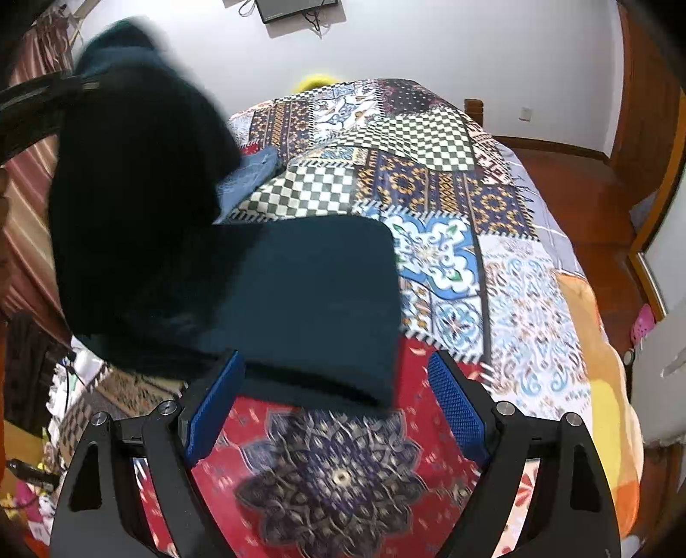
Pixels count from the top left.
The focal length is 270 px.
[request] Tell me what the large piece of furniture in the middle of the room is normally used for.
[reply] Sleeping or resting
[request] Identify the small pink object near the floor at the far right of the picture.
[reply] It looks like a pink shoe, possibly a clog or slipper.
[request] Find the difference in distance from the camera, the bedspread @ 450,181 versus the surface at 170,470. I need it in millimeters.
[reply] 363
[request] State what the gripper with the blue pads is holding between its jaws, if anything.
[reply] Nothing; its jaws are open
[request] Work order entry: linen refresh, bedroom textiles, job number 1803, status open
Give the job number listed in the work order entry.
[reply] 1803
